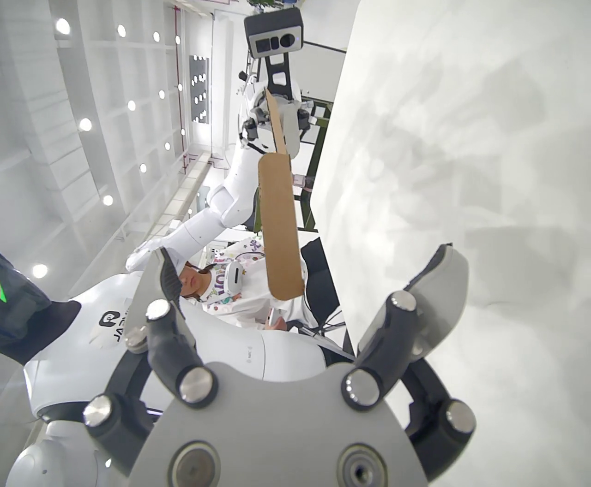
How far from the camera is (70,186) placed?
12.206 ft

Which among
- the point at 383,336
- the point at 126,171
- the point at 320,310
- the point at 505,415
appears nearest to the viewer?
the point at 383,336

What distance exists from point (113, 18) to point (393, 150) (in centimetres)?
572.9

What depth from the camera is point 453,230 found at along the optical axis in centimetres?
23.7

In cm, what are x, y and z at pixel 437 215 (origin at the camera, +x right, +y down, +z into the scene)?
(17.7, -1.6, 26.0)

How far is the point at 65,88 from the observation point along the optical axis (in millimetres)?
3270

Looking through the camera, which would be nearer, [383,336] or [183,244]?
[383,336]

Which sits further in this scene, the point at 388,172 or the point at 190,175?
the point at 190,175

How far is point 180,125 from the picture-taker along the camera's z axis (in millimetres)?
6297

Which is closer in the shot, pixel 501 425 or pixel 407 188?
pixel 501 425

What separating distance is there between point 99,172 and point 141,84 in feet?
6.98

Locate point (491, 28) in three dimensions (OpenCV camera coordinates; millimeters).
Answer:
(199, -198, 192)

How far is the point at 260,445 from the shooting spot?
46 mm

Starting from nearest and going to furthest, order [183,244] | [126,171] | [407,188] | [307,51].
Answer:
[407,188], [183,244], [307,51], [126,171]

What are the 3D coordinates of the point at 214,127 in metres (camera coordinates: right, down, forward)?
(-2.180, -2.872, 6.197)

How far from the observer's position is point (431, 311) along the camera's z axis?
7.1cm

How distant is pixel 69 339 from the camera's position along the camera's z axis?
34.4 centimetres

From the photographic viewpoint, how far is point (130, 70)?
4.22m

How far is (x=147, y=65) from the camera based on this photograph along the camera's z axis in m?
4.60

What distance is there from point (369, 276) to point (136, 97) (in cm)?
617.3

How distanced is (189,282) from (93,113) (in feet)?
15.86

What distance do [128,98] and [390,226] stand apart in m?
5.97

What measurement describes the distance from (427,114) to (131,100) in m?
6.03
